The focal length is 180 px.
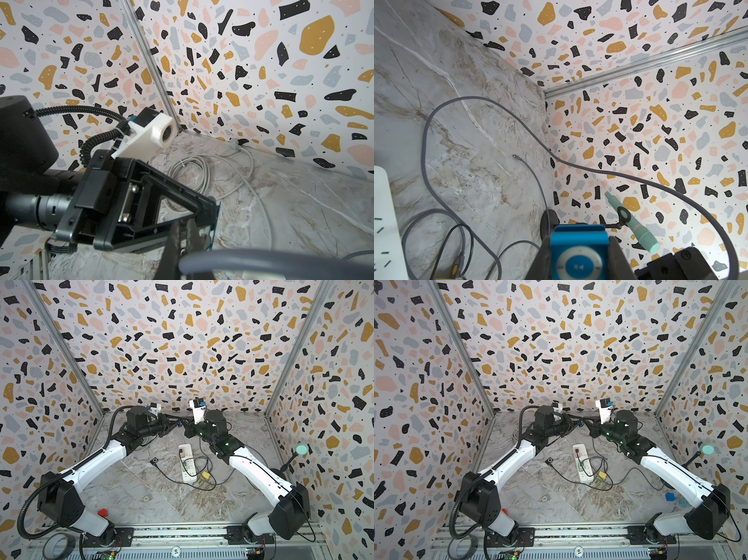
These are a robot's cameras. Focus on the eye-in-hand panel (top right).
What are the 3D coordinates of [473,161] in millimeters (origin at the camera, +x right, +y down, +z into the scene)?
(-192, 47, 415)

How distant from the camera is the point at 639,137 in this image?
0.672 meters

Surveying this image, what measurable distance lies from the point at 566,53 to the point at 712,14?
431 mm

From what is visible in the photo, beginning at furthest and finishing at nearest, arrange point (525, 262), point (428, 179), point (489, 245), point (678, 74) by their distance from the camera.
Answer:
point (678, 74) > point (525, 262) > point (489, 245) > point (428, 179)

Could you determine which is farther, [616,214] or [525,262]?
[616,214]

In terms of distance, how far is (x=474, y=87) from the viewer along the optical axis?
0.455 metres

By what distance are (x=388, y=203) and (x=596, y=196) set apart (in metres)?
0.613

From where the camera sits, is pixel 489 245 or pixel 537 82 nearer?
pixel 489 245

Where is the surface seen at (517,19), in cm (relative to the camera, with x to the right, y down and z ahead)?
(-10.7, -28.0, 46.7)

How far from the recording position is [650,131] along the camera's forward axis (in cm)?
65.7

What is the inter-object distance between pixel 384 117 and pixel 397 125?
0.056 feet

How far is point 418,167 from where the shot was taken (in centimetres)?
32.2

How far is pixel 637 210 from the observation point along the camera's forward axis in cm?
65.7

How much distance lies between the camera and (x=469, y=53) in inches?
18.08

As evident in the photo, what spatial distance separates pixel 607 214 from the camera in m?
0.698

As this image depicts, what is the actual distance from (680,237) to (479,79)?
2.645 feet

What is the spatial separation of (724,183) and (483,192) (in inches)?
29.97

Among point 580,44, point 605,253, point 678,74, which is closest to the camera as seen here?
point 605,253

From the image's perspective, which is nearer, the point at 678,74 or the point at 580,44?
the point at 580,44

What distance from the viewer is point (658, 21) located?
1.609 ft

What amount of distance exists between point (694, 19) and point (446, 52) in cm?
65.5

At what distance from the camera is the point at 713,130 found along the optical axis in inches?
22.85

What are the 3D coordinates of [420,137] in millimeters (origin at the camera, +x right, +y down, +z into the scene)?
(-241, -4, 333)
